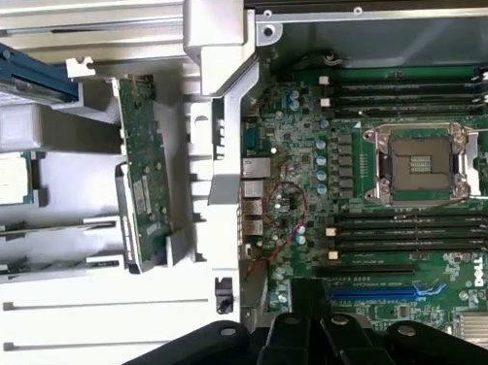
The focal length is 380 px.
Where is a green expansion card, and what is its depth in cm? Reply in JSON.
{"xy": [140, 177], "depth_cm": 31.1}
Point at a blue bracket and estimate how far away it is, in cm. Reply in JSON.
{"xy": [7, 63], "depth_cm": 26.3}
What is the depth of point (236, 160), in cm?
22.4
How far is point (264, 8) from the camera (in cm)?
21.2
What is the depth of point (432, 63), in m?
0.349
